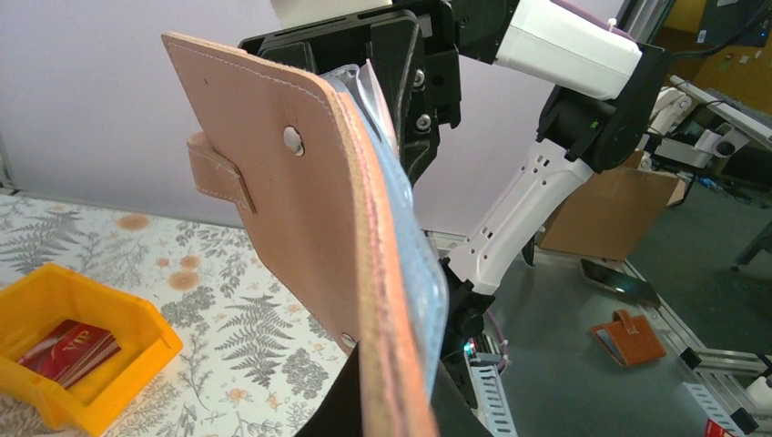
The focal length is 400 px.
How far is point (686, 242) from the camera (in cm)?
301.2
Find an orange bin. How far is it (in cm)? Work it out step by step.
Location: (55, 296)
Endpoints: (10, 286), (131, 400)
Size in the image = sqrt((131 - 10)^2 + (400 - 286)^2) = 166 px
Real size: about 18.5 cm
Depth = focal length * real size / size in the image = 400 * 18.5 / 166 = 44.6 cm
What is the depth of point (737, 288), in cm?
258.6
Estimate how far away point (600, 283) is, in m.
0.81
